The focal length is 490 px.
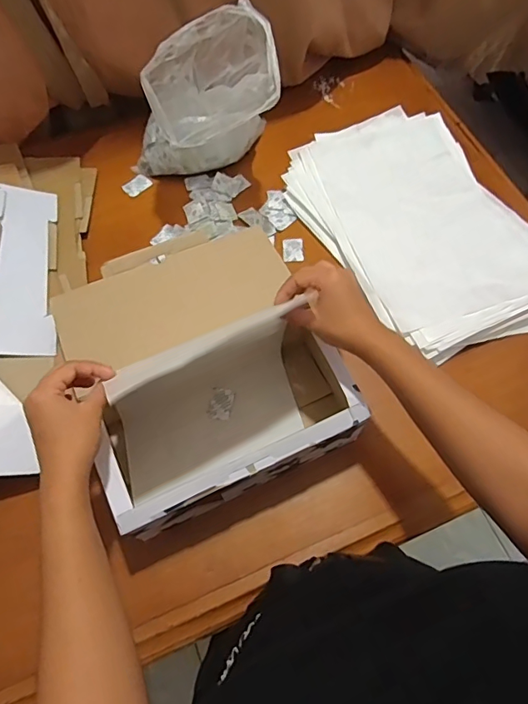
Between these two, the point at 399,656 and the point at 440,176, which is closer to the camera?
the point at 399,656

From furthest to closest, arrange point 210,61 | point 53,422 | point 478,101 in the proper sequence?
point 478,101 → point 210,61 → point 53,422

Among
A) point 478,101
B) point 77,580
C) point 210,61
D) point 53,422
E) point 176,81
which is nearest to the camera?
point 77,580

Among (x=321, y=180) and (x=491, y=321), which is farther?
(x=321, y=180)

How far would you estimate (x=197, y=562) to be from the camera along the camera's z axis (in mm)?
548

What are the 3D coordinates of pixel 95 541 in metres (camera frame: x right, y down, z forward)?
(-0.138, 0.155, 0.396)

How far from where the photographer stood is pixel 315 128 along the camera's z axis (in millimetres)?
836

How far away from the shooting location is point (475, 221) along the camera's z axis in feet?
2.325

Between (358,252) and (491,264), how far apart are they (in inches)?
7.33

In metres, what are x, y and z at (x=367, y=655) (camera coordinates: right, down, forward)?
(0.091, 0.267, 0.427)

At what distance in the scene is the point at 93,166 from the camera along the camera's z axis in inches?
31.04

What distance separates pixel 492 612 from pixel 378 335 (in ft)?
0.832

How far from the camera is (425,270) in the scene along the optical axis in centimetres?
68.5

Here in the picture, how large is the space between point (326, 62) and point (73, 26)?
44.6cm

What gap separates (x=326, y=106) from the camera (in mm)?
853

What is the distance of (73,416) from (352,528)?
0.342 m

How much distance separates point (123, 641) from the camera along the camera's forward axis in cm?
36.7

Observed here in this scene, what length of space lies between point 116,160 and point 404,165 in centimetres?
46.4

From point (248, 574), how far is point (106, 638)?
0.217 m

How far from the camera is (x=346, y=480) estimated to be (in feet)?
1.925

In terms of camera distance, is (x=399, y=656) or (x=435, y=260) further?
(x=435, y=260)

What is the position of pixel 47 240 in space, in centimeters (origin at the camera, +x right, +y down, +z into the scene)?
(-30.4, -15.6, 68.3)

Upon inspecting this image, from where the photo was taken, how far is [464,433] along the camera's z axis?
40.7 centimetres
